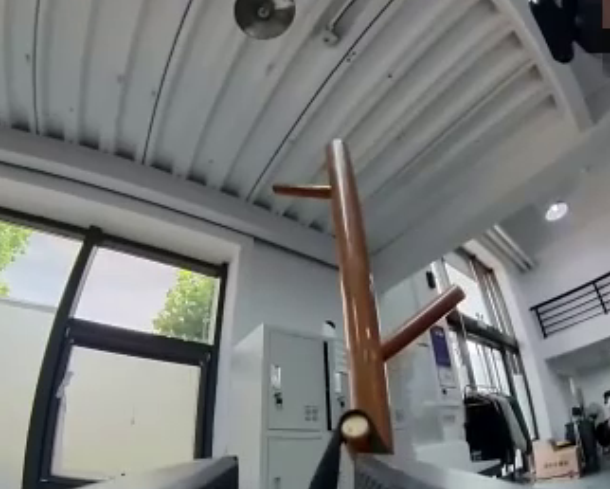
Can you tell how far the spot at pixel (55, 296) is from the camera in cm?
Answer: 140
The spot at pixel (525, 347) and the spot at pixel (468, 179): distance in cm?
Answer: 561
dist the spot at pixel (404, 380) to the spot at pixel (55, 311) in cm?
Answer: 213
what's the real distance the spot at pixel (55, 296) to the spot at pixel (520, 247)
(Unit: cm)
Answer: 862
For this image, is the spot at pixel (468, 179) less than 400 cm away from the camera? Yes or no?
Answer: Yes.
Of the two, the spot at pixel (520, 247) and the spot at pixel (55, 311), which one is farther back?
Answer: spot at pixel (520, 247)
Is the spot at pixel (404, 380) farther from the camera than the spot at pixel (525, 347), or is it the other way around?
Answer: spot at pixel (525, 347)
